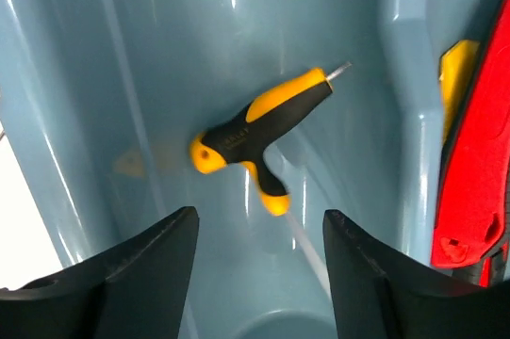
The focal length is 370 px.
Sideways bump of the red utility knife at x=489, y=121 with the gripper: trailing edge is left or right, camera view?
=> left
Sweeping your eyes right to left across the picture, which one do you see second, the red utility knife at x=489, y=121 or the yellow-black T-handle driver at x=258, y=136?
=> the yellow-black T-handle driver
